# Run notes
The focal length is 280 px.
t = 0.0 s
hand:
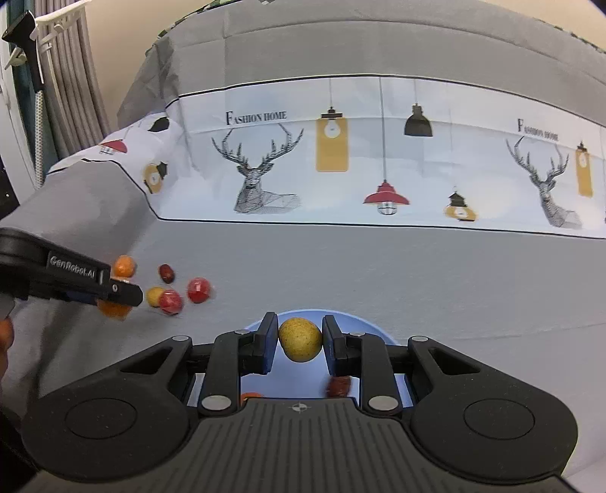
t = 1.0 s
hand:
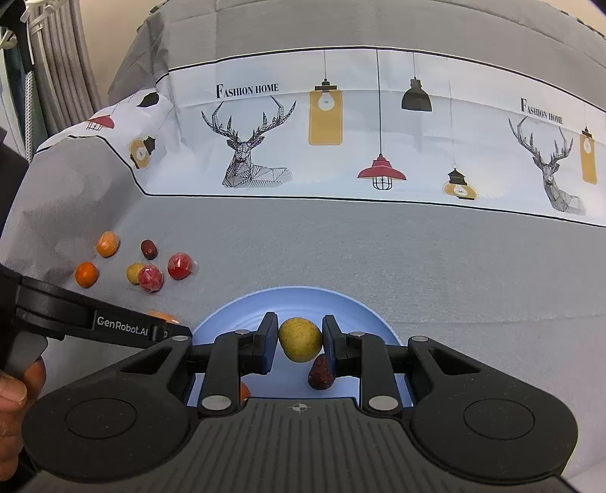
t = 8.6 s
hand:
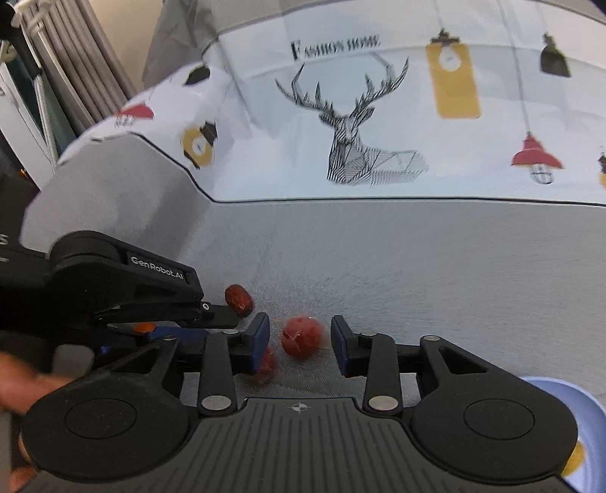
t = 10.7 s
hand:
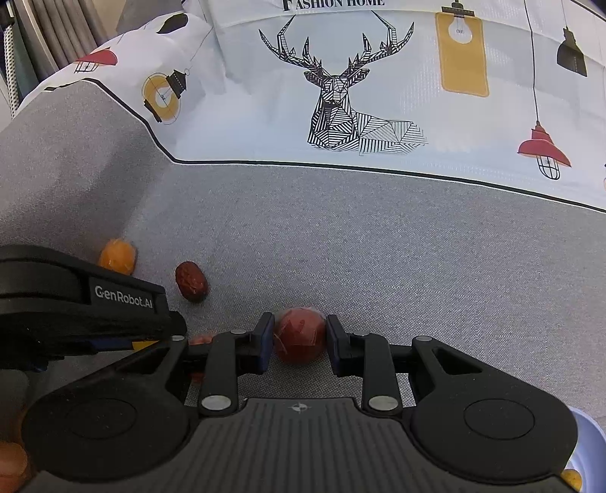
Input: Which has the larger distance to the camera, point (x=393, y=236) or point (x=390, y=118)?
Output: Point (x=390, y=118)
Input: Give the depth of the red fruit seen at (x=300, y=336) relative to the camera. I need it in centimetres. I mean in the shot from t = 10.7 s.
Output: 12.9 centimeters
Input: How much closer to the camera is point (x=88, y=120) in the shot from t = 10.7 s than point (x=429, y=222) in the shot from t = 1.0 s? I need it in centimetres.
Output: 17.9 centimeters
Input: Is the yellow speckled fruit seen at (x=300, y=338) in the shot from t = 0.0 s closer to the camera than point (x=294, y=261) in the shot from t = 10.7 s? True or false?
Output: True
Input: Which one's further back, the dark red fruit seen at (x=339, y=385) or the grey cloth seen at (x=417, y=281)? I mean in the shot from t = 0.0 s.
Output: The grey cloth
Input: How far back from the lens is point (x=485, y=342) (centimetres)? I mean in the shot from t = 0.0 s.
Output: 25.5 centimeters
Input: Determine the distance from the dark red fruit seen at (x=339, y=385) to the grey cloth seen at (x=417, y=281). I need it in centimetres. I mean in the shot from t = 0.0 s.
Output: 17.8 centimeters
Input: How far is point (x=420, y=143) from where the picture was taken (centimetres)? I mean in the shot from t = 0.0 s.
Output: 46.6 centimeters
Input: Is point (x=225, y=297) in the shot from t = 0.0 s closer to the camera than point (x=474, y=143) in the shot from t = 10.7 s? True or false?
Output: False
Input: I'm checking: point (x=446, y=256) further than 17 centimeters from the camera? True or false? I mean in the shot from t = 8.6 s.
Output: True
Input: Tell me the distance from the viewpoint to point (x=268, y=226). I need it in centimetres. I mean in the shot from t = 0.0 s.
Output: 46.2 centimeters
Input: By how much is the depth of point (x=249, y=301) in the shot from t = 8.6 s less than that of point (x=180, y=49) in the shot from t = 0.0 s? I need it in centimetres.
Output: 22.6 centimeters
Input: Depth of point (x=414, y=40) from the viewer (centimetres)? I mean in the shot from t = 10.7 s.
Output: 24.0 centimeters
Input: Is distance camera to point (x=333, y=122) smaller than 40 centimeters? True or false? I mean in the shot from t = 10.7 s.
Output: True
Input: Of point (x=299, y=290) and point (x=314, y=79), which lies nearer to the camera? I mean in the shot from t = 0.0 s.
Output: Point (x=299, y=290)
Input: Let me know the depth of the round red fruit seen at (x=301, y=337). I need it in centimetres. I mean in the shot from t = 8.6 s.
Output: 19.4 centimeters
